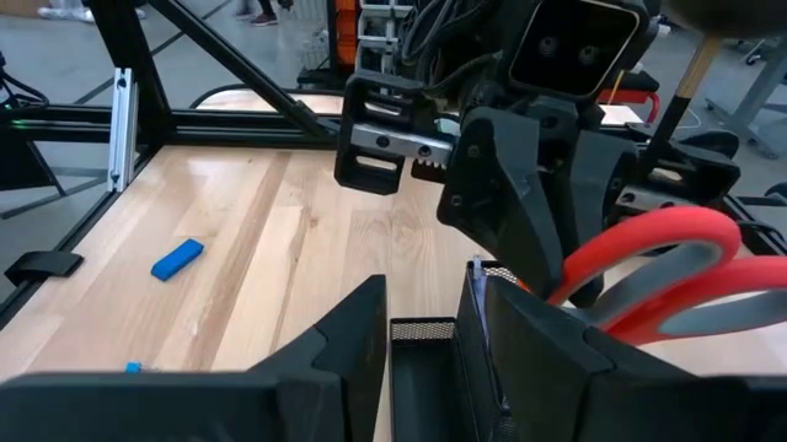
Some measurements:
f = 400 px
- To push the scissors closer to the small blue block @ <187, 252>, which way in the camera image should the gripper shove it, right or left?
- left
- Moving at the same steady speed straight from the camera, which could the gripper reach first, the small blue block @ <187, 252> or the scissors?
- the scissors
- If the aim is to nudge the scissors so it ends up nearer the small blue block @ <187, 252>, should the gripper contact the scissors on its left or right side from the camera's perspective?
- right
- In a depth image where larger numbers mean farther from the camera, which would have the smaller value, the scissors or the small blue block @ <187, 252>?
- the scissors
